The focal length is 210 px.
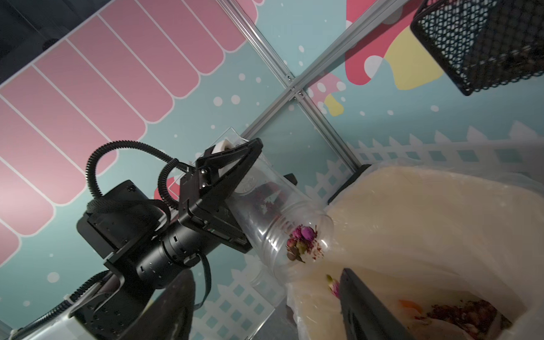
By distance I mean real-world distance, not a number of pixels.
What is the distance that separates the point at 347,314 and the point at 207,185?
0.159 meters

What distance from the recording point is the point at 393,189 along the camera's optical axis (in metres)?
0.286

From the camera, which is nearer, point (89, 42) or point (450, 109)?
point (450, 109)

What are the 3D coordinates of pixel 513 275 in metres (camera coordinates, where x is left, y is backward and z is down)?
(-0.268, -0.240, 0.110)

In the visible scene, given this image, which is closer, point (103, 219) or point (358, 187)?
point (103, 219)

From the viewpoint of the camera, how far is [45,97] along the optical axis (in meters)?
0.542

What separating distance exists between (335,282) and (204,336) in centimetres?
61.1

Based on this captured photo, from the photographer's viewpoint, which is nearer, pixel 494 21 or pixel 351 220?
pixel 494 21

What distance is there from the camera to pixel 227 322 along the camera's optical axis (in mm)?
695

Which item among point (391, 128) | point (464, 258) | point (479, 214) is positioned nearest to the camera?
point (479, 214)

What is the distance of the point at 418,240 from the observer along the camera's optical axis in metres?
0.280

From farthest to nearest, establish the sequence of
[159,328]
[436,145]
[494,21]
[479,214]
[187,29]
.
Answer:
[187,29] > [436,145] > [479,214] > [494,21] > [159,328]

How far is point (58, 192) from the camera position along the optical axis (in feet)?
1.833

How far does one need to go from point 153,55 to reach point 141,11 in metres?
0.118

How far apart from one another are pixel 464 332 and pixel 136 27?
93.3 cm

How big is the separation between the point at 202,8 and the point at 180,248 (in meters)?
0.682

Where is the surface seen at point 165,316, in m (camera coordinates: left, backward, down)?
(0.036, -0.070, 0.046)

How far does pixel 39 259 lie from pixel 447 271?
905 millimetres

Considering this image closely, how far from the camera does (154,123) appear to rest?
2.016ft

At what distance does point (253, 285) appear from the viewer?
0.510 metres

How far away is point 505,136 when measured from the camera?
1.224 ft

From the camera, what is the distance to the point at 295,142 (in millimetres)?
736

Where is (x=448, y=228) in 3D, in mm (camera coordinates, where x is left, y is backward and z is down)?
(-215, -262, 67)
